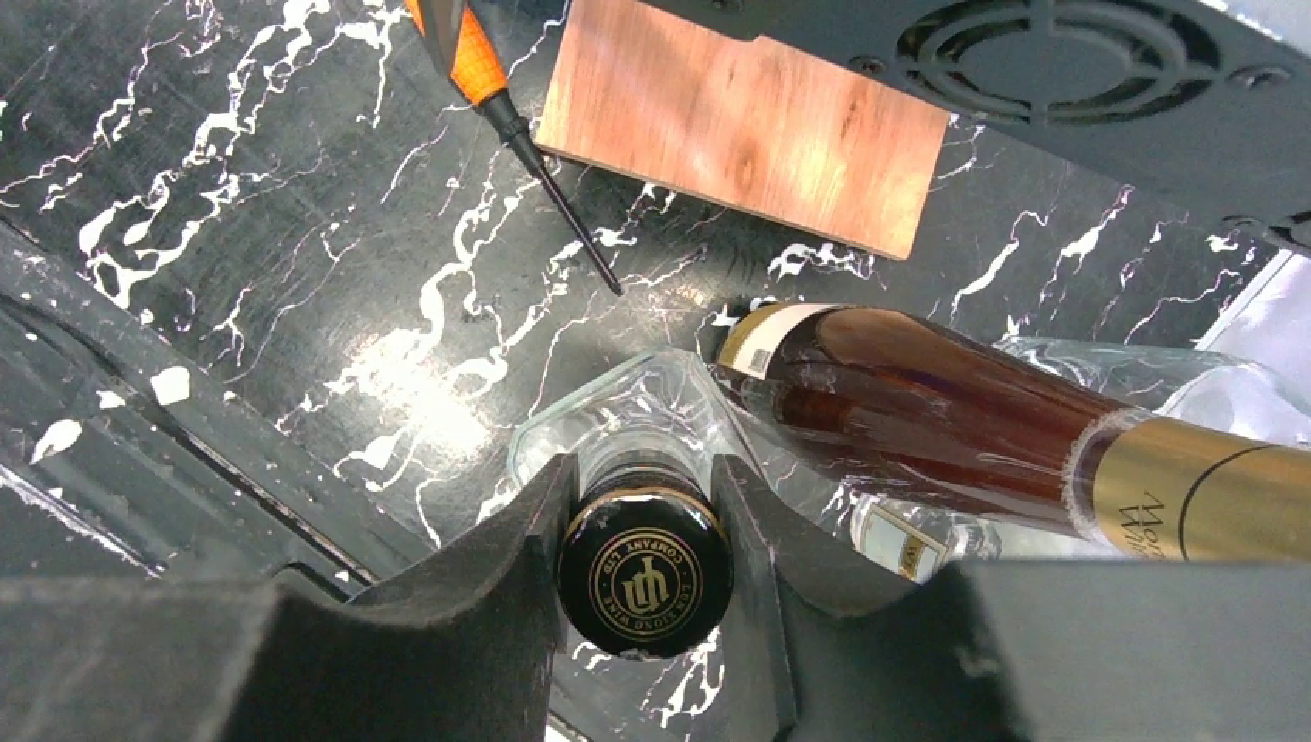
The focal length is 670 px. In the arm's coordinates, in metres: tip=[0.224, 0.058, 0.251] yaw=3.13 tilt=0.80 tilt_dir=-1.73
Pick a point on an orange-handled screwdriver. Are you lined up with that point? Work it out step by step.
Orange-handled screwdriver: at (470, 62)
Going straight down, the gripper lands at: (648, 463)
Offset right in the image ≈ -0.058 m
Offset up in the image ≈ 0.161 m
Image right, in the arm's axes = (cos(yaw), sin(yaw)) = (cos(3.13), sin(3.13)) = (-1.000, 0.012)
Image up, in the arm's axes = (-sin(yaw), cos(yaw)) = (-0.012, -1.000)
Move = offset right * image right + offset up * image up = -0.058 * (-1.000, 0.012) + 0.161 * (-0.012, -1.000) = (0.056, -0.162) m
Goal = tip + move = (0.224, 0.058) + (0.056, -0.162) = (0.280, -0.104) m
Length of the move = sqrt(0.056^2 + (-0.162)^2) = 0.171 m
Lined up (within 0.02 m)? 0.171 >= 0.02, so no
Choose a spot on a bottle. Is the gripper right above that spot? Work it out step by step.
Bottle: at (908, 410)
Going straight down, the gripper lands at: (648, 463)
Offset right in the image ≈ 0.089 m
Offset up in the image ≈ 0.004 m
Image right, in the arm's axes = (cos(yaw), sin(yaw)) = (cos(3.13), sin(3.13)) = (-1.000, 0.012)
Image up, in the arm's axes = (-sin(yaw), cos(yaw)) = (-0.012, -1.000)
Move = offset right * image right + offset up * image up = 0.089 * (-1.000, 0.012) + 0.004 * (-0.012, -1.000) = (-0.089, -0.003) m
Goal = tip + move = (0.224, 0.058) + (-0.089, -0.003) = (0.135, 0.055) m
Length of the move = sqrt((-0.089)^2 + (-0.003)^2) = 0.089 m
Lined up (within 0.02 m)? 0.089 >= 0.02, so no
